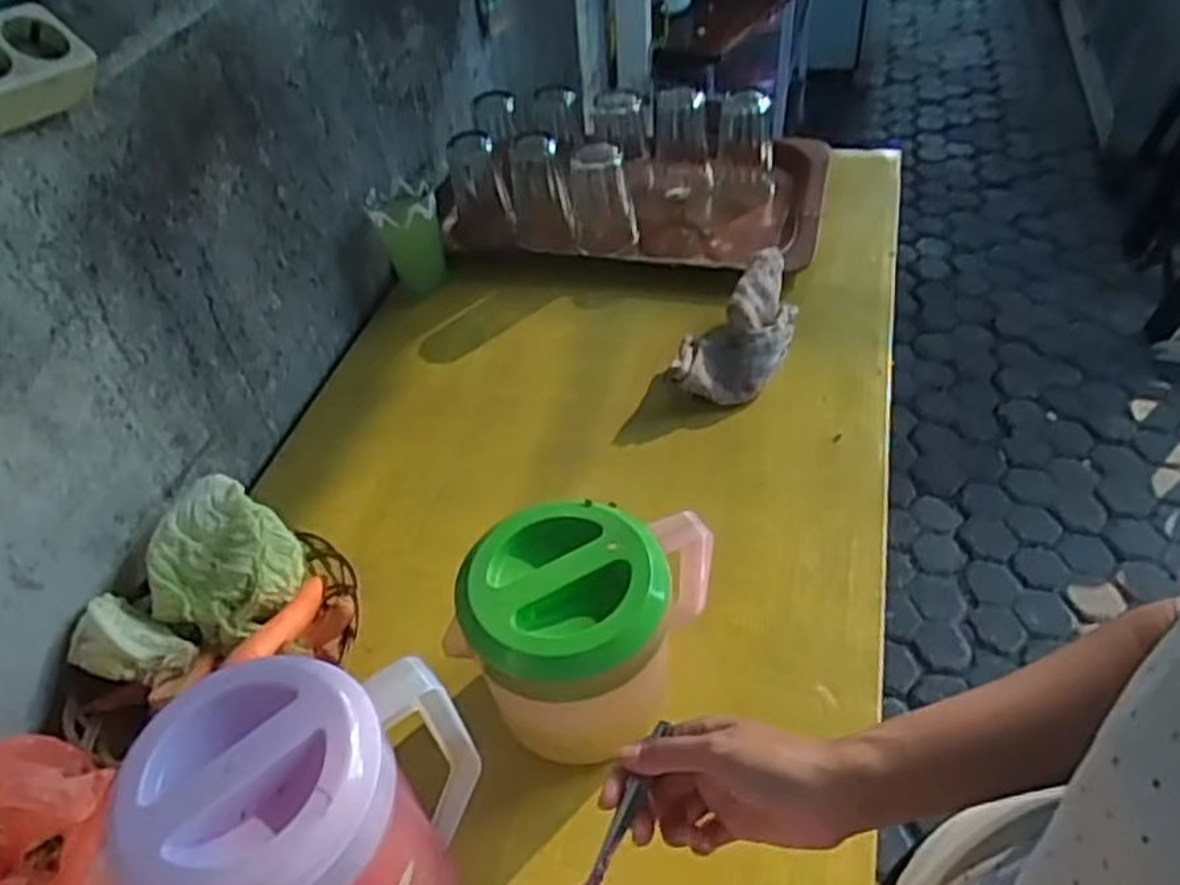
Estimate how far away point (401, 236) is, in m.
0.981
